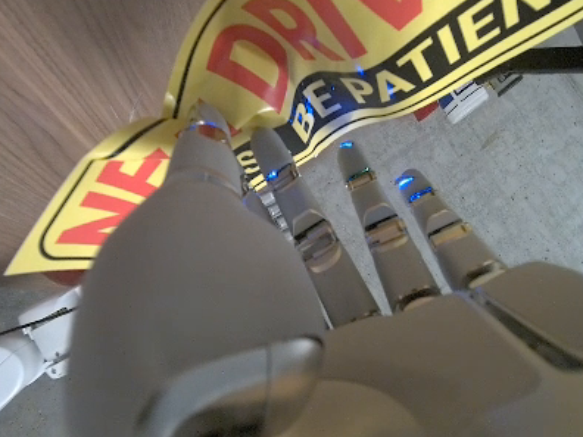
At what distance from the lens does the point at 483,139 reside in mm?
1143

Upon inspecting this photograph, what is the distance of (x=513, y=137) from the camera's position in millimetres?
1166

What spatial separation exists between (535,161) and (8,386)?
1472mm

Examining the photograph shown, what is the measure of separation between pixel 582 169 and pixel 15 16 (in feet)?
5.17

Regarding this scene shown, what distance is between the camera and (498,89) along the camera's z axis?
3.363 ft

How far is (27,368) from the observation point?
1.187 feet

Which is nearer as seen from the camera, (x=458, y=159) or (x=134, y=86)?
(x=134, y=86)

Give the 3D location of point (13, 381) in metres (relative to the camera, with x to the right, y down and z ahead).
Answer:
(-0.299, 0.163, 0.351)

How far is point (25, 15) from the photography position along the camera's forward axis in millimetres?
207

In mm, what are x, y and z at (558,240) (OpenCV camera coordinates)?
(921, 72, 1104)

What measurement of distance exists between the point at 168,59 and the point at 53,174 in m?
0.16

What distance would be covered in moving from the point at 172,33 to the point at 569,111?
4.954ft

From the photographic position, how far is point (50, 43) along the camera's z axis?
23.0cm

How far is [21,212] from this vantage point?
357mm

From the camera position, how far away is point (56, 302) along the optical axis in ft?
1.28

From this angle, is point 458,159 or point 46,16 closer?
point 46,16

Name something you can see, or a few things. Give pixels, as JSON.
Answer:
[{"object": "sticker", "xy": [311, 58]}]
